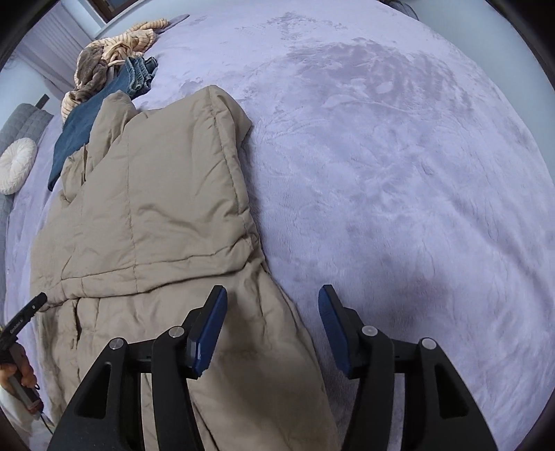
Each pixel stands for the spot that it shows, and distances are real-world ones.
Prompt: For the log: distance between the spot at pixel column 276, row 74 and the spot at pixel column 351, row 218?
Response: 22.0 centimetres.

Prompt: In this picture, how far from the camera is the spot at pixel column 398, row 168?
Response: 15.2 centimetres.

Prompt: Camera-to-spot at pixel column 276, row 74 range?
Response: 22.2 centimetres.

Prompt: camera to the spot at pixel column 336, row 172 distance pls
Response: 16.3 centimetres.

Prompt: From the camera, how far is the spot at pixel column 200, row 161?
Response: 15.4 centimetres.

